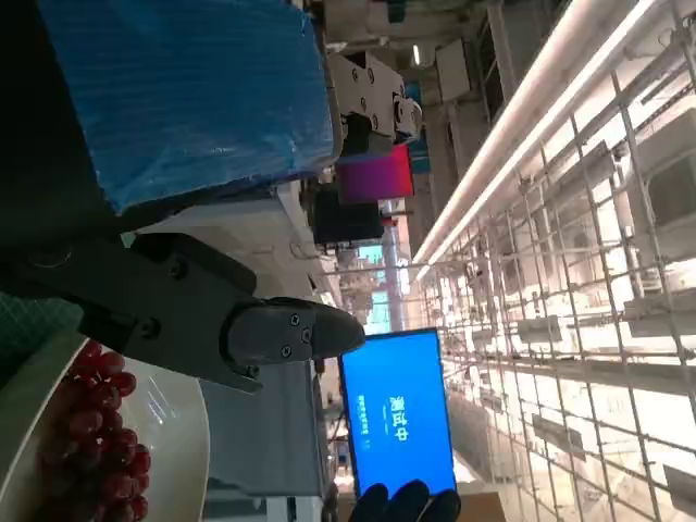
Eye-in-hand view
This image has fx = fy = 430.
viewer distance to the surface at x=250, y=431 (m): 1.142
the surface at x=23, y=325 camera range (m): 0.263
lens-to-surface at x=77, y=464 distance (m): 0.278
the surface at x=119, y=395 camera range (m): 0.305
viewer distance to the surface at x=276, y=408 (m): 1.137
